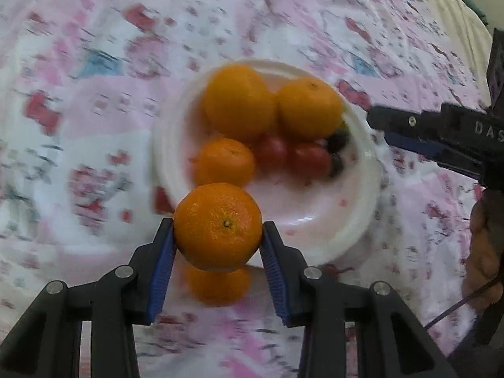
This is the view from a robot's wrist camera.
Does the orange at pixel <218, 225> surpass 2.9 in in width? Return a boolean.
False
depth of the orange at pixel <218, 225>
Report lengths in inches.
Approximately 4 in
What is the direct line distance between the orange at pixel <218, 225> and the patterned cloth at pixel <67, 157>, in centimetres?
Approximately 14 cm
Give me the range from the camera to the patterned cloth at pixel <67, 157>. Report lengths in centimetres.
Approximately 17 cm
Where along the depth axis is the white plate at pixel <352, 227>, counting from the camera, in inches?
Approximately 7 in
